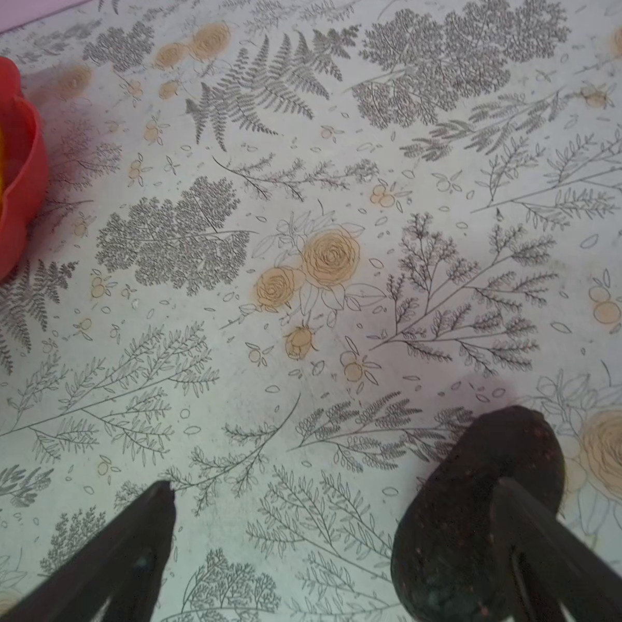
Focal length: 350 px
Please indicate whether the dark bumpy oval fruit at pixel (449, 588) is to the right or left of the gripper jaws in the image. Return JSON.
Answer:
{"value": "right"}
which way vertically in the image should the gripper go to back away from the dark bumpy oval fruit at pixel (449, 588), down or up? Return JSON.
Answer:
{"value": "up"}
